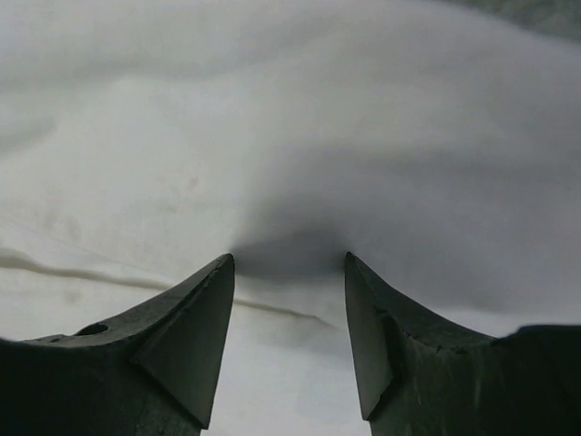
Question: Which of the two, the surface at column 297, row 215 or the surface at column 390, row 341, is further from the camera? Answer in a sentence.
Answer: Seen from the camera, of the surface at column 297, row 215 and the surface at column 390, row 341 the further one is the surface at column 297, row 215.

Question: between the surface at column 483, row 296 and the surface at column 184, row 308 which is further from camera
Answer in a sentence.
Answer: Ranking the surface at column 483, row 296 and the surface at column 184, row 308 by depth, the farther comes out as the surface at column 483, row 296.

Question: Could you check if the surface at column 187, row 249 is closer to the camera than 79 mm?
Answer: nope

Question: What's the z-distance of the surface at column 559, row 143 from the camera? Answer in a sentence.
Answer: The depth at the surface at column 559, row 143 is 117 mm.

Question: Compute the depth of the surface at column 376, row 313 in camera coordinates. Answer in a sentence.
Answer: The z-distance from the camera to the surface at column 376, row 313 is 86 mm.

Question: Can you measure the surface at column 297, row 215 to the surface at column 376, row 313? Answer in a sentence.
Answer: The vector from the surface at column 297, row 215 to the surface at column 376, row 313 has a length of 61 mm.

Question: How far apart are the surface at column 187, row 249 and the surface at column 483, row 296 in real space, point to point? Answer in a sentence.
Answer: The direct distance between the surface at column 187, row 249 and the surface at column 483, row 296 works out to 123 mm.

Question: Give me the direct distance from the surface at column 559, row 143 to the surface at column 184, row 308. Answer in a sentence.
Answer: Taking depth into account, the surface at column 559, row 143 and the surface at column 184, row 308 are 126 mm apart.

